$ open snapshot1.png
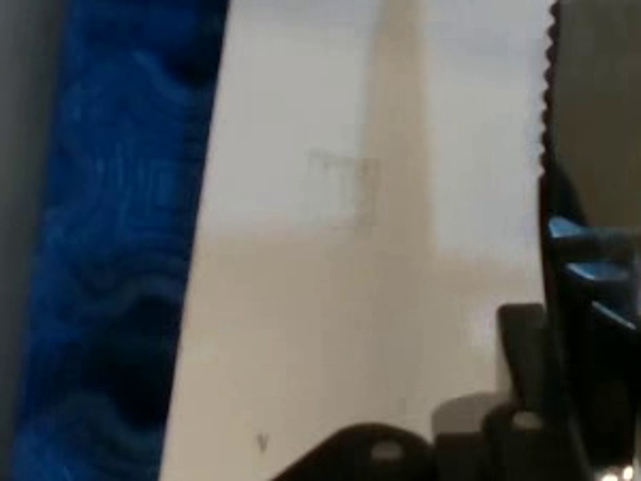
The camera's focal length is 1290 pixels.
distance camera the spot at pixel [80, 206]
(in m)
Approx. 0.587 m.
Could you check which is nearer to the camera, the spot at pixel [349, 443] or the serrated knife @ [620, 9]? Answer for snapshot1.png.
The spot at pixel [349, 443].
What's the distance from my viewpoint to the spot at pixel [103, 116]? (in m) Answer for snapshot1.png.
Approx. 0.585 m.
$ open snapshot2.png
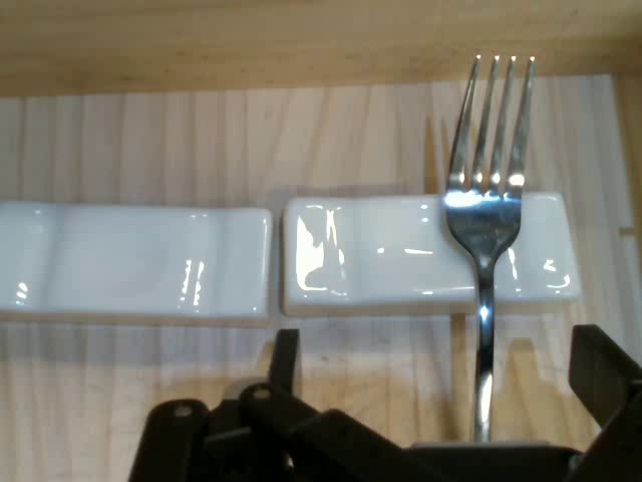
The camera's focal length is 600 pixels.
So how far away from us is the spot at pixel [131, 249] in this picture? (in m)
Approx. 0.221 m.
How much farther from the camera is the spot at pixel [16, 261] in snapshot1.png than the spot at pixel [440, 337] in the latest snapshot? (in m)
0.419 m.
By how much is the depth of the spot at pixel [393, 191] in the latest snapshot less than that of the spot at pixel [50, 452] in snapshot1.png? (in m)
0.353 m.
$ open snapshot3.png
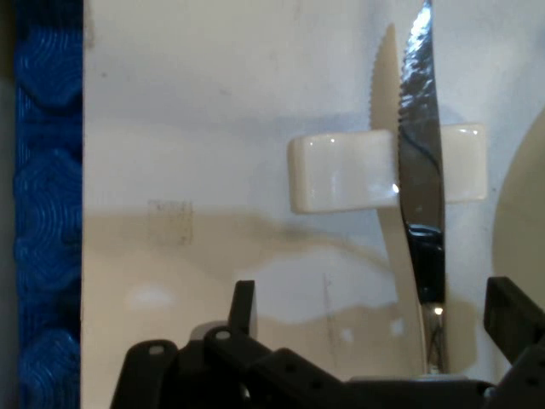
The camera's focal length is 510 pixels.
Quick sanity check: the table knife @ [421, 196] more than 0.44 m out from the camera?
No.
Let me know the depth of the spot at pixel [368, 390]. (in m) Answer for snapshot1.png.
Approx. 0.344 m.
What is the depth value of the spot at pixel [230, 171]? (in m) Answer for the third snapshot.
Approx. 0.222 m.
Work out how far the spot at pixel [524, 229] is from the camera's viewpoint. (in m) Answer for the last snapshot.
Approx. 0.224 m.
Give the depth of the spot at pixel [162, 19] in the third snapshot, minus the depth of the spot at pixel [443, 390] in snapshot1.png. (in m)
-0.122 m.
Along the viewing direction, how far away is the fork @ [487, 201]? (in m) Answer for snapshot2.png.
Approx. 0.217 m.
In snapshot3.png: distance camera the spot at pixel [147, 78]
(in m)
Approx. 0.220 m.
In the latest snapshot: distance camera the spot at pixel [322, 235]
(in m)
Approx. 0.224 m.
